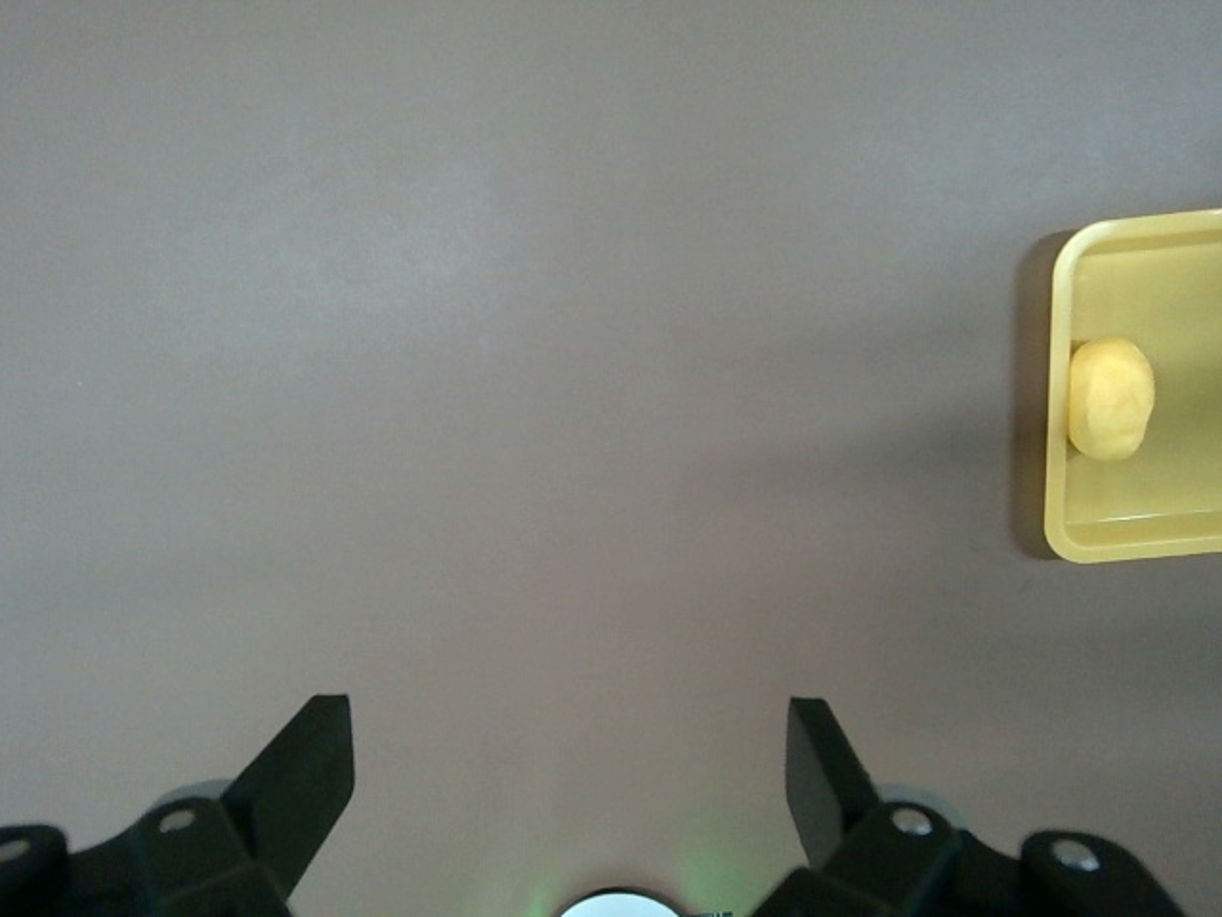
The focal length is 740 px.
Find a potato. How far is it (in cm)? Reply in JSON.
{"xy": [1110, 398], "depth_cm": 53.9}
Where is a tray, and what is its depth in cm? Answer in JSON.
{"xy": [1142, 539], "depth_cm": 58.7}
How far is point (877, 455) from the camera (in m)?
0.59
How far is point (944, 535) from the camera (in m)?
0.61
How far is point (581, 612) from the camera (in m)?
0.63
